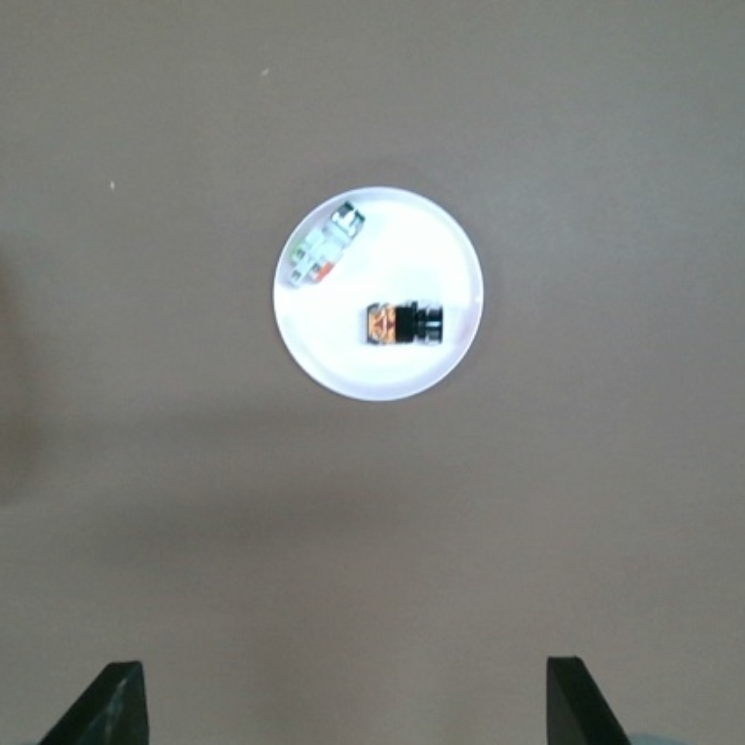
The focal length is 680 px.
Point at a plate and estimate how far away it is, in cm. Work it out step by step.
Position in the image: (412, 253)
Edge pixels: (378, 187), (378, 399)
Span in pixels = 399 - 187 = 212 px
Actual span ≈ 18.6 cm
Depth = focal length · actual span / span in pixels = 680 · 18.6 / 212 = 59.7 cm
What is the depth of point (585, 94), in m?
0.58
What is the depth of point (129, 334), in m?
0.62
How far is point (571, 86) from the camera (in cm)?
57.9
